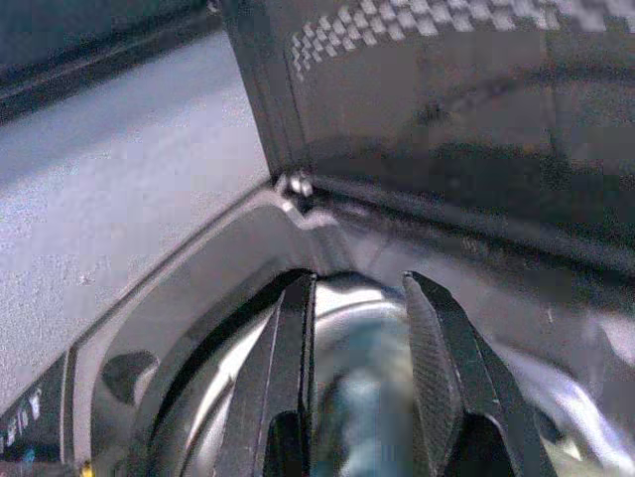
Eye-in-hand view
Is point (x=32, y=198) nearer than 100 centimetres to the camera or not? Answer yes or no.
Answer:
Yes
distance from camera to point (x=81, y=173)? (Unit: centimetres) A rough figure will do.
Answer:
46 centimetres
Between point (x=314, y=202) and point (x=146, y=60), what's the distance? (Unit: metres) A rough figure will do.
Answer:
0.28 metres
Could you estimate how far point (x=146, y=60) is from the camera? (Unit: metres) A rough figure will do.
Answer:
0.47 metres
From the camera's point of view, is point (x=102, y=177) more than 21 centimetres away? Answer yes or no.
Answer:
Yes
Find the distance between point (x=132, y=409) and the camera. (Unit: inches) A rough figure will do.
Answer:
14 inches
